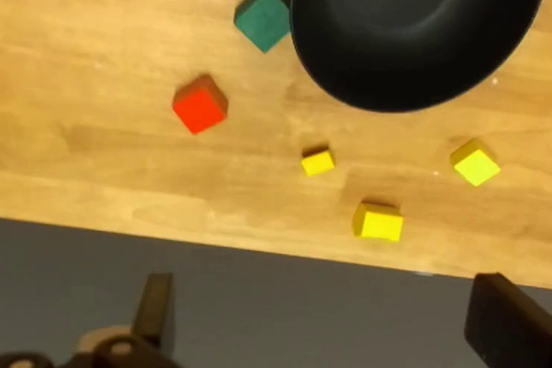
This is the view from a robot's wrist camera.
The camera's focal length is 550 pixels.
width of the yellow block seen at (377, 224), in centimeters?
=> roughly 5.2 cm
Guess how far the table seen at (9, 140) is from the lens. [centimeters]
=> 56.6 cm from the camera.
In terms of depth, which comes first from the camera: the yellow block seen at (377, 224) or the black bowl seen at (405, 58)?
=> The closer one is the black bowl.
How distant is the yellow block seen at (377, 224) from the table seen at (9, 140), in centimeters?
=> Estimated: 39.4 cm.
